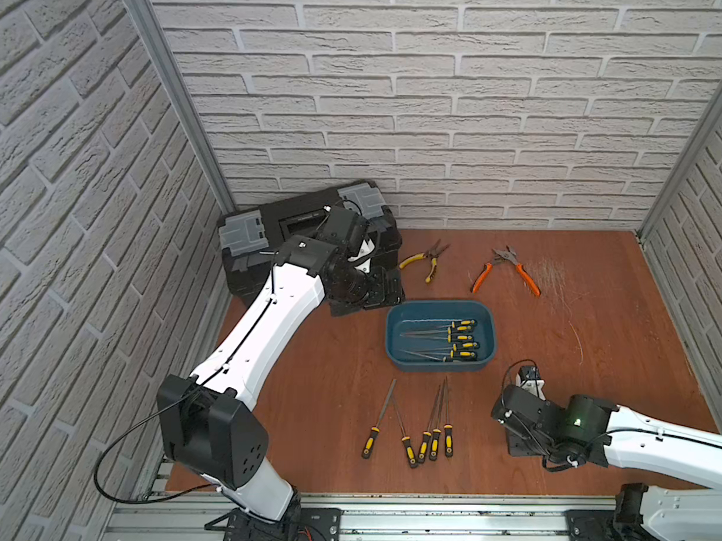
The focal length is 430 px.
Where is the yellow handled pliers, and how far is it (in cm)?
(433, 252), 117.3 cm
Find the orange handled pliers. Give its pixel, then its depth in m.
(500, 256), 1.163 m
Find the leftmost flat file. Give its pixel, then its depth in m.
(368, 447), 0.840 m
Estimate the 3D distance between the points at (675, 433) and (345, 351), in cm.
68.3
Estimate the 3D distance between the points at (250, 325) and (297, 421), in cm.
47.2
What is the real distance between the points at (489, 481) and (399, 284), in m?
0.423
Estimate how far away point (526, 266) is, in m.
1.149
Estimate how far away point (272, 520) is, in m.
0.623
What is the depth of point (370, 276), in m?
0.724
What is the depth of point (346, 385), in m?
0.934
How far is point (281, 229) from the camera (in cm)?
98.2
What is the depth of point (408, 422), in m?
0.881
